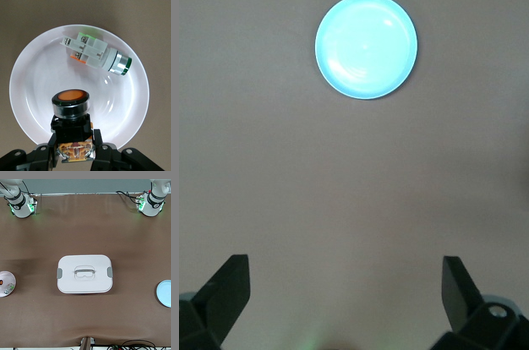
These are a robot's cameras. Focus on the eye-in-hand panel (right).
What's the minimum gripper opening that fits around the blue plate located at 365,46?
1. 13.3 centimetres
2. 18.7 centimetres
2. 18.7 centimetres
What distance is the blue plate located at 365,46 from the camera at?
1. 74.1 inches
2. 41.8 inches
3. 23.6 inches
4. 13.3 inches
3. 23.6 inches
